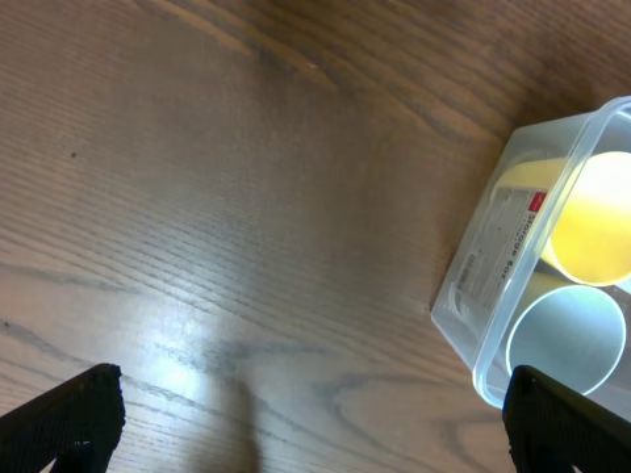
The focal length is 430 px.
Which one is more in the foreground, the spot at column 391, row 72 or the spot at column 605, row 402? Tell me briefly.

Looks like the spot at column 391, row 72.

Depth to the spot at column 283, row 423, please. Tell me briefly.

Maybe 33.9 cm.

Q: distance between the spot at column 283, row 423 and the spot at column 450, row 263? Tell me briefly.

I get 18.3 cm.

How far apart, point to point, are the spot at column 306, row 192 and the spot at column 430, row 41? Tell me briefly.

Just about 13.5 cm.

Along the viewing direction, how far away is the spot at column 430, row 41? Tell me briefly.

It's about 29.6 cm away.

